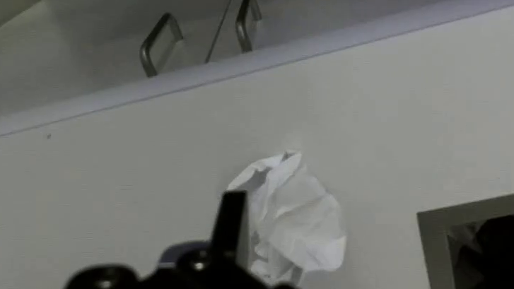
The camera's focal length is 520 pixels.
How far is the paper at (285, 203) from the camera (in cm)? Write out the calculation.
True size ≈ 7.4 cm
Opposite edges: (273, 156), (303, 272)
Size in the image = √((303 − 273)² + (272 − 156)²) = 120 px
Distance = focal length × true size / size in the image = 520 × 7.4 / 120 = 32.1 cm
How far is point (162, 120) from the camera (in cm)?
31.6
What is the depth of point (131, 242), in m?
0.370
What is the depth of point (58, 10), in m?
0.823
